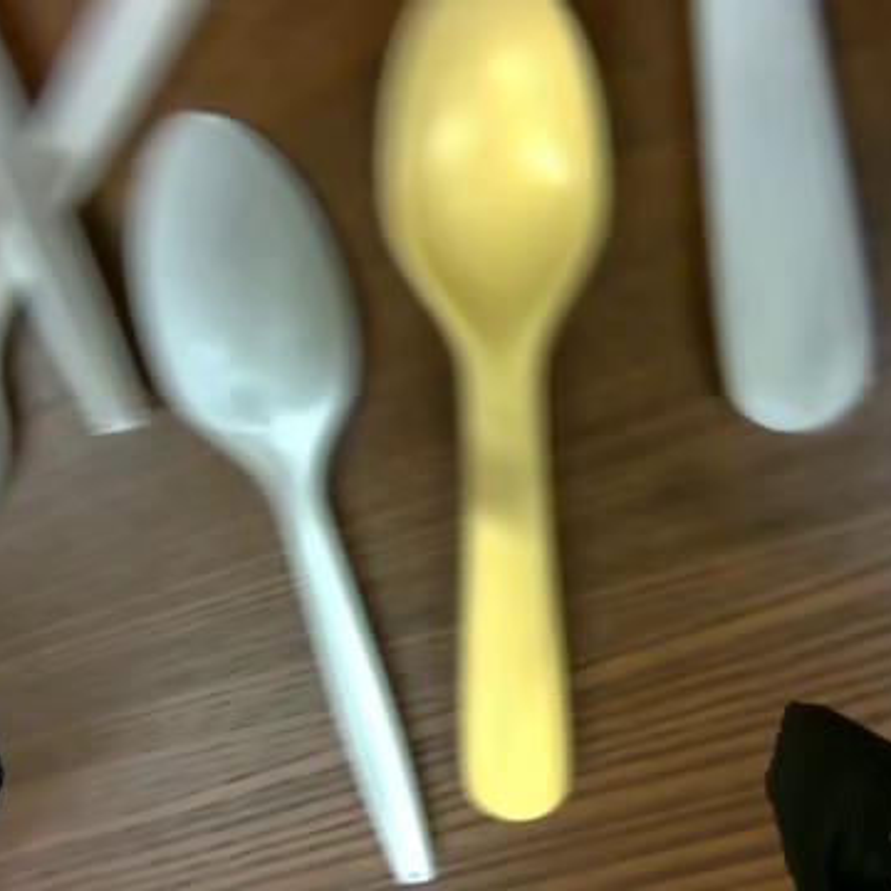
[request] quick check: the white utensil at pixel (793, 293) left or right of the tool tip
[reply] Right
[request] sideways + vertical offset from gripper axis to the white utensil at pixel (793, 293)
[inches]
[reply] 2.6 in right, then 1.5 in up
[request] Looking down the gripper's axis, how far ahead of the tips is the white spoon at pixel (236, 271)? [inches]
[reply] Approx. 2.8 in
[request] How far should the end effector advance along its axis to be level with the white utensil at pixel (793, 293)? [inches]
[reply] Approx. 2.3 in
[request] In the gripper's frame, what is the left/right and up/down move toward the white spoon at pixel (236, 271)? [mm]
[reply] 26 mm left, then 40 mm up
